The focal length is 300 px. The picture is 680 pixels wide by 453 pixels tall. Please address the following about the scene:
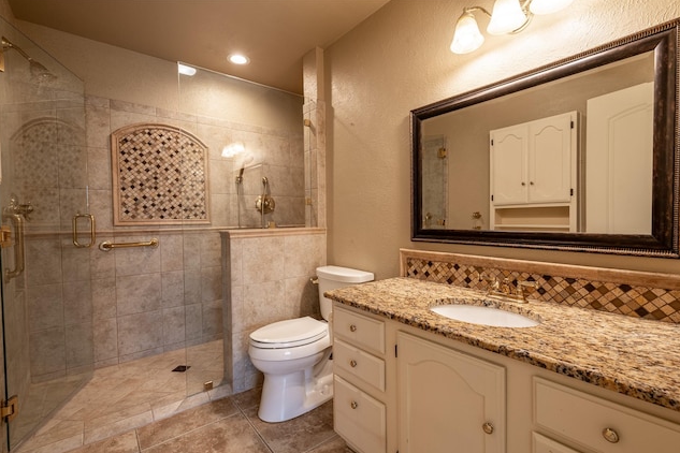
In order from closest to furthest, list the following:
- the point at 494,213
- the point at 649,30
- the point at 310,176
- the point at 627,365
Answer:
the point at 627,365 → the point at 649,30 → the point at 494,213 → the point at 310,176

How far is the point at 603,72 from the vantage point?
1112 mm

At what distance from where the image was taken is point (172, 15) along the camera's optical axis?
198 cm

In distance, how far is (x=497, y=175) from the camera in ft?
4.63

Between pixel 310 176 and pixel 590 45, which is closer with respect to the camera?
pixel 590 45

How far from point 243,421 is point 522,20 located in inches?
94.3

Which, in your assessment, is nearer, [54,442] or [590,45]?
[590,45]

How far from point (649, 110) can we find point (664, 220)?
372mm

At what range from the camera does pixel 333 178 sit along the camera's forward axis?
2357 mm

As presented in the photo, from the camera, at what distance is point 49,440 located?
62.3 inches

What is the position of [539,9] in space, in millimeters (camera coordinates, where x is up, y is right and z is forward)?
(825, 757, 1155)

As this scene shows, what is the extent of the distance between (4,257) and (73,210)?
0.64 metres

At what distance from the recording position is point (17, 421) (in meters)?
1.56

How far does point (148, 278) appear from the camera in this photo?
2.51 meters

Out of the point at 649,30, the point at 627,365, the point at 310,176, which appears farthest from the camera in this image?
the point at 310,176

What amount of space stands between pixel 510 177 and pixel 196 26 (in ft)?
7.30

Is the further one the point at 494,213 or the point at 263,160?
the point at 263,160

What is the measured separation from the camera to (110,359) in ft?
7.75

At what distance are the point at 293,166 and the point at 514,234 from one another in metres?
1.74

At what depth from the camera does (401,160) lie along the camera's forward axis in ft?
6.08

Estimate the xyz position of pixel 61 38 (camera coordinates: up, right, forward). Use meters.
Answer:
(1.36, -2.01, 2.19)

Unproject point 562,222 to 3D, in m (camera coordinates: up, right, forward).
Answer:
(0.02, 0.89, 1.22)

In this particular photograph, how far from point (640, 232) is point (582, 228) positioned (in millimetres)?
159
